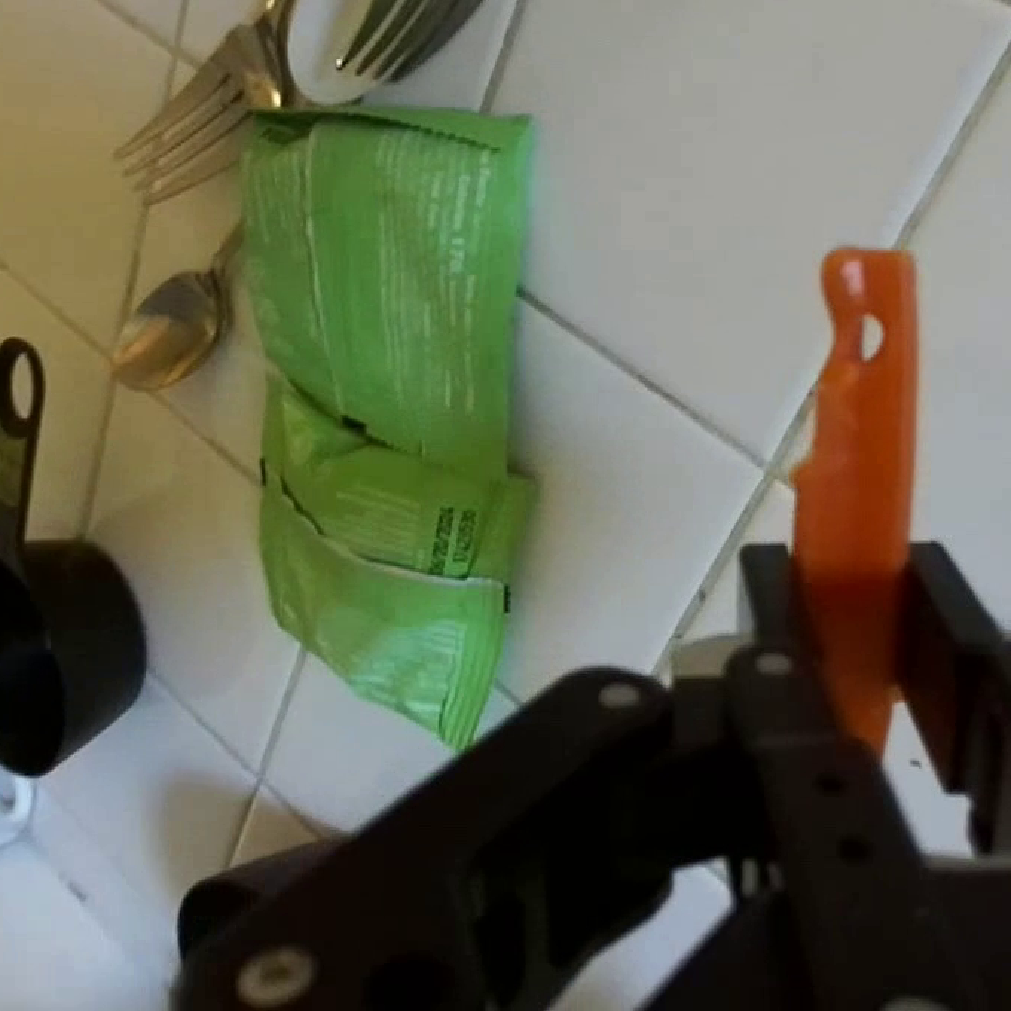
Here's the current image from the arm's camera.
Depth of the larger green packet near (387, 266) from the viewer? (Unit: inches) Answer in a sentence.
In this image, the depth of the larger green packet near (387, 266) is roughly 11.3 inches.
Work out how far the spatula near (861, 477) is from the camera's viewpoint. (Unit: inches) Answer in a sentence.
From where the picture was taken, the spatula near (861, 477) is about 6.2 inches away.
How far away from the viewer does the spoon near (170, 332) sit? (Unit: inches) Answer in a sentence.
Relative to the camera, the spoon near (170, 332) sits at a depth of 14.0 inches.
